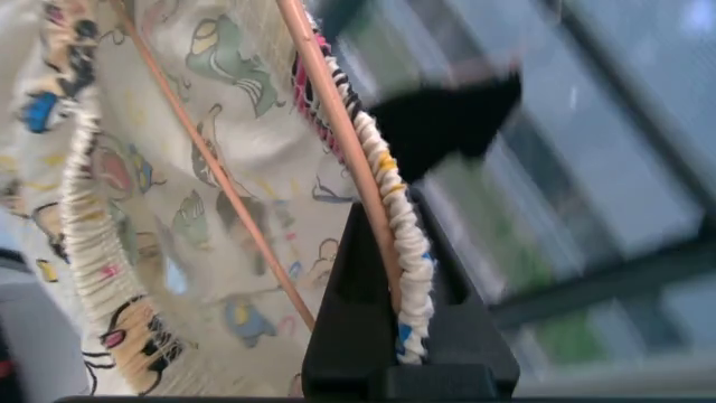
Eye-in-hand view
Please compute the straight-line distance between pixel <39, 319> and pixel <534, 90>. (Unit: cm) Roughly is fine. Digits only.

139

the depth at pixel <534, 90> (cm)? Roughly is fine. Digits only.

110

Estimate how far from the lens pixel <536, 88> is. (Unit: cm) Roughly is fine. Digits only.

111

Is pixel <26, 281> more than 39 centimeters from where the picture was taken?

Yes

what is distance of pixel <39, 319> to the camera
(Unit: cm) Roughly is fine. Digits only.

74

